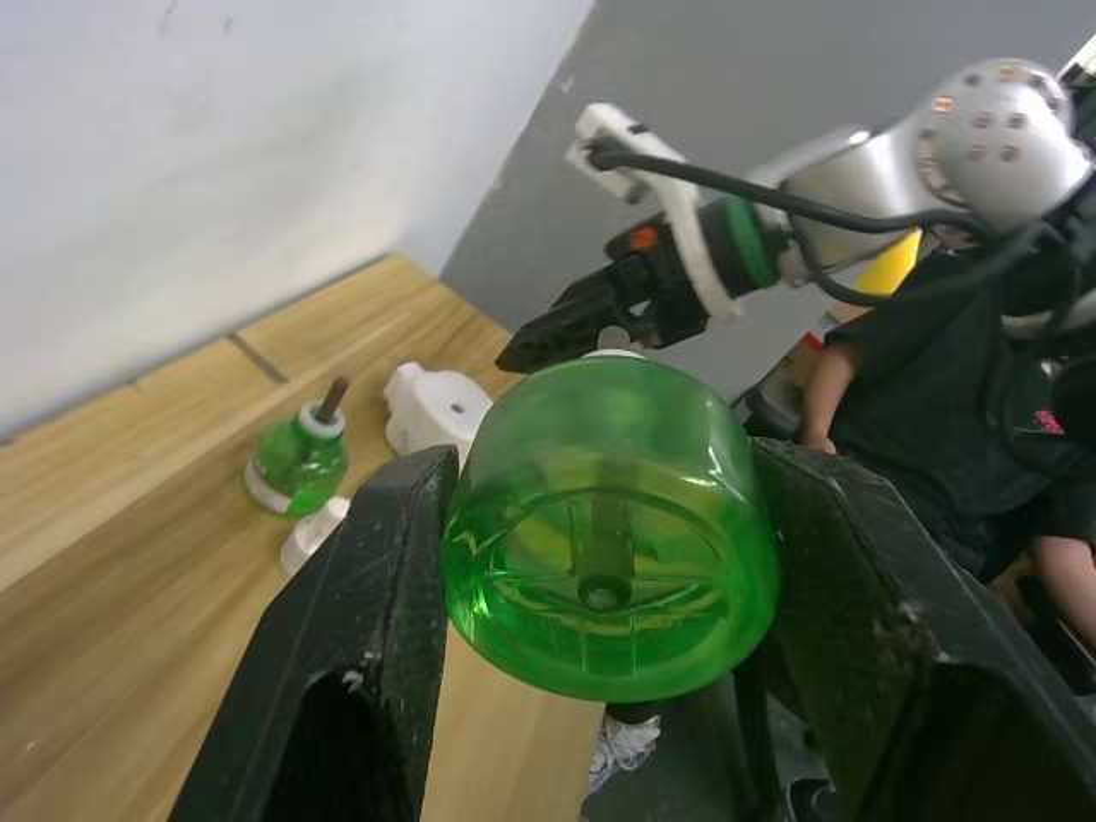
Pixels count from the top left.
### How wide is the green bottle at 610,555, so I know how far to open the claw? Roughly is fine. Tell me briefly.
About 39 mm, judging by the image.

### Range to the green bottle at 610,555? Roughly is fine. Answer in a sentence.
The green bottle at 610,555 sits about 84 mm away.

